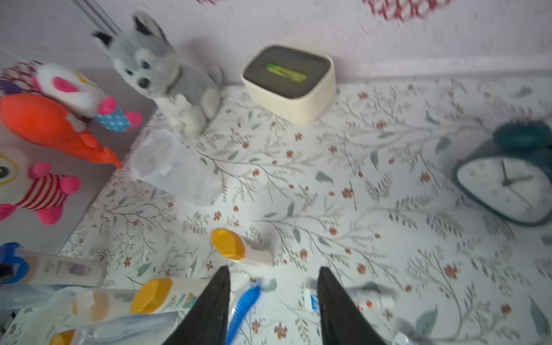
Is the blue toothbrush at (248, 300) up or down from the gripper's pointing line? down
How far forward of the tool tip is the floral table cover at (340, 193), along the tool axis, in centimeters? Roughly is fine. roughly 20 centimeters
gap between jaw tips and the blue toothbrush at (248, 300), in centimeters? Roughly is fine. roughly 22 centimeters
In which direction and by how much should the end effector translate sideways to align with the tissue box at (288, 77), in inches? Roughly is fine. 1 inch to the right
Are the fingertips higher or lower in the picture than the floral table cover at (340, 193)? lower
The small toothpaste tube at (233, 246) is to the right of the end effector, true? no
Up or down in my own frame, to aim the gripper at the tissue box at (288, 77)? up
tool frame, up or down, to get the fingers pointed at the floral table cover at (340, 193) down
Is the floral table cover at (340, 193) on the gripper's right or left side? right
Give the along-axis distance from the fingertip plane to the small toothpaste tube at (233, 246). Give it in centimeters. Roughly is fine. roughly 8 centimeters
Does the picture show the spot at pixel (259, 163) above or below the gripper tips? above
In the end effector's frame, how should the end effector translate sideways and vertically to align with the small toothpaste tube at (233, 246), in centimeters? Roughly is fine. 4 centimeters left, 7 centimeters down
